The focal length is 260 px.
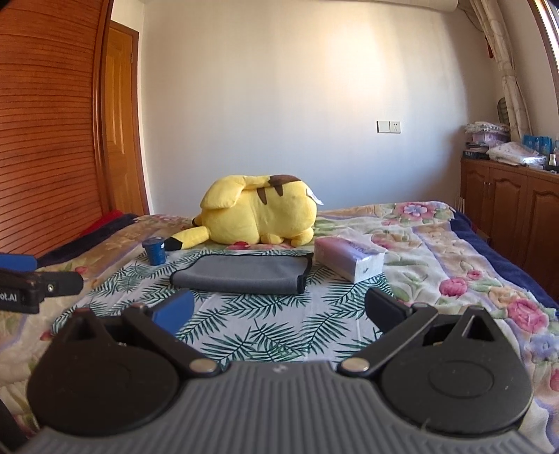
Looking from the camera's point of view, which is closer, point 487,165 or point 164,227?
point 164,227

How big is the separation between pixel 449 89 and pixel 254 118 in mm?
1469

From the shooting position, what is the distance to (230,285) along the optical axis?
1.666 feet

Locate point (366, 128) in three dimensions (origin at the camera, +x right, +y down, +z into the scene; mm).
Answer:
(585, -684, 1610)

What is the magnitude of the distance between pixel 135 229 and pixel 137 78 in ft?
5.228

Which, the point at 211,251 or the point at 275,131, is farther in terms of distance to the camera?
the point at 275,131

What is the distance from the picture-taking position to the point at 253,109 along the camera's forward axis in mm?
1689

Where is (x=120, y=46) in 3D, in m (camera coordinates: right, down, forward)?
(-1.285, -1.454, 1.376)

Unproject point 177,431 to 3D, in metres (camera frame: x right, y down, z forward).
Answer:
(-0.019, 0.038, 0.034)

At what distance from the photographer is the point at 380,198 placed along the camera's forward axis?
1738mm

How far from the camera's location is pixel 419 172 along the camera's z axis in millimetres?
1622

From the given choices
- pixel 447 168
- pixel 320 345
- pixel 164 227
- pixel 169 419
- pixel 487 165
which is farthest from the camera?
pixel 447 168

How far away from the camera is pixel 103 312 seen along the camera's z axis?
0.422 m

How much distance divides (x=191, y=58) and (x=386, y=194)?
5.930 feet

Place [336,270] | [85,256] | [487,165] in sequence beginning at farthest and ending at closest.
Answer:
[487,165]
[85,256]
[336,270]

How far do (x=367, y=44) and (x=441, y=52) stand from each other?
0.594 metres

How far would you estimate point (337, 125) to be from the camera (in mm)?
1639

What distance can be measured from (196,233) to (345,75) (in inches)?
58.20

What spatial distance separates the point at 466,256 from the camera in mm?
593

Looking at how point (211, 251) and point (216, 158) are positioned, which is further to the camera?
point (216, 158)

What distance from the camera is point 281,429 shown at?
0.123 ft

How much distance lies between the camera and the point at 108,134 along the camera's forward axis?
1462 mm

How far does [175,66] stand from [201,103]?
1.414 ft
